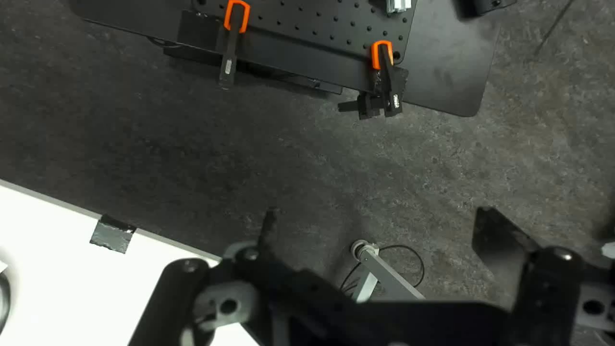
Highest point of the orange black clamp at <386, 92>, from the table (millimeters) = 55
